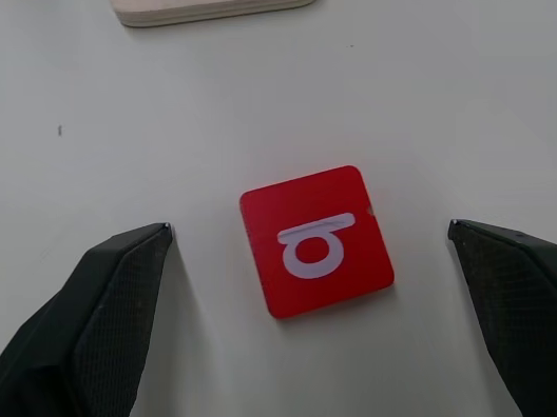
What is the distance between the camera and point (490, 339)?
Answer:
I'd estimate 8.9 centimetres.
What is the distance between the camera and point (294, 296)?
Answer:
I'd estimate 10.4 centimetres.
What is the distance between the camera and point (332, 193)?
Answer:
I'd estimate 10.8 centimetres.
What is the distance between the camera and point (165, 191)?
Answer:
I'd estimate 11.7 centimetres.
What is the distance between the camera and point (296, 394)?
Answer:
I'd estimate 10.8 centimetres.
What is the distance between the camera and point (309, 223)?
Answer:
I'd estimate 10.7 centimetres.
